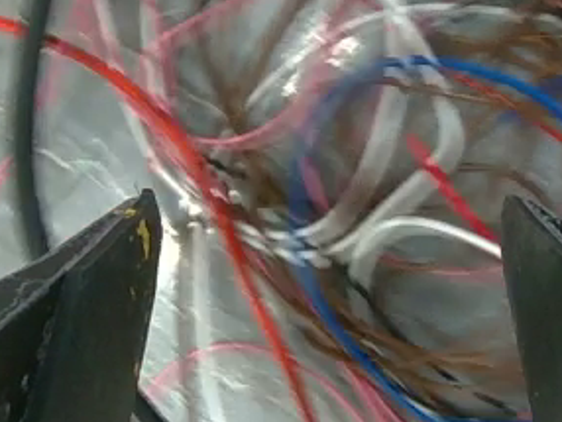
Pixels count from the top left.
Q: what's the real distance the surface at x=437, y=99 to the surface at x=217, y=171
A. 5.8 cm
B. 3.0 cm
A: A
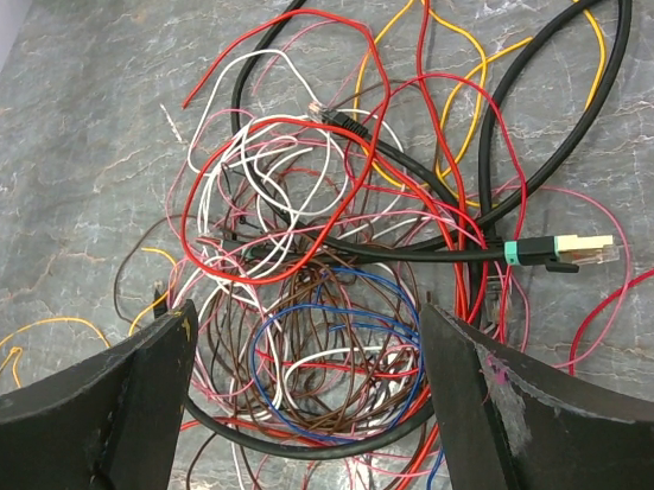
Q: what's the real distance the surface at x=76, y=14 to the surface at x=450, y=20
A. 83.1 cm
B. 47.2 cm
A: B
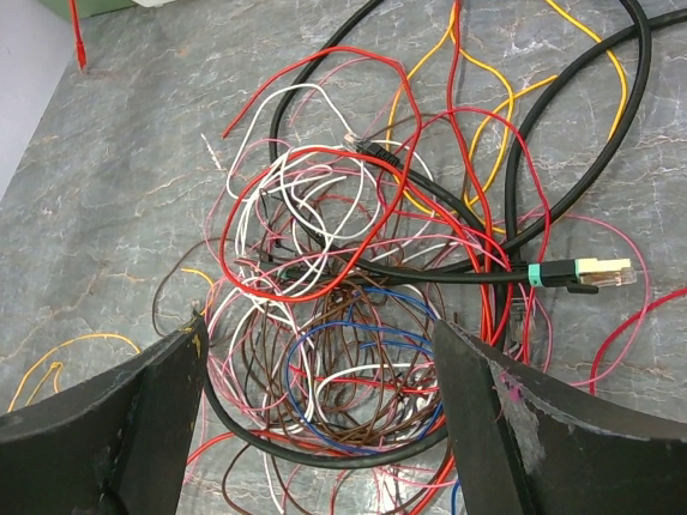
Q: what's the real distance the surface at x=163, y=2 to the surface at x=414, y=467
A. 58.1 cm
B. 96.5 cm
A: A
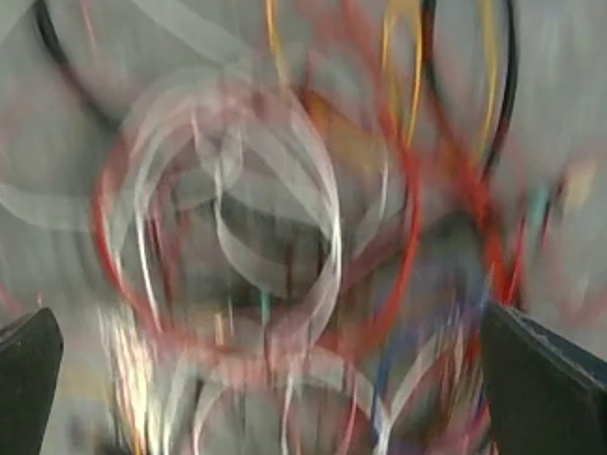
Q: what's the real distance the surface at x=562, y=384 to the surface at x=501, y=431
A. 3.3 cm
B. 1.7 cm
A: A
